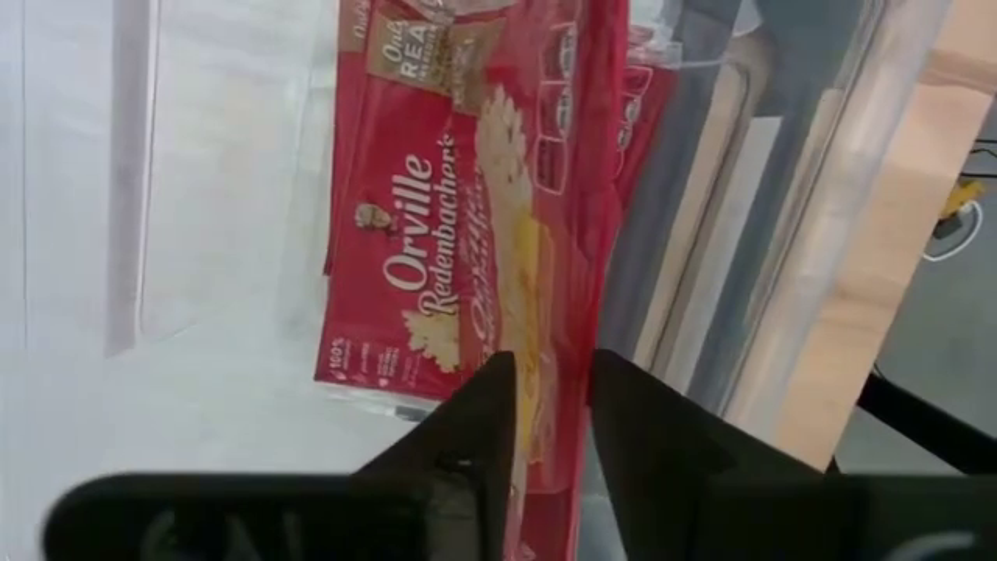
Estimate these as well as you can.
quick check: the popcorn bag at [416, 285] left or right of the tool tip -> left
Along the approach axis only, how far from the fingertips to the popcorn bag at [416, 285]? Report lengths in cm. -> 9.1 cm
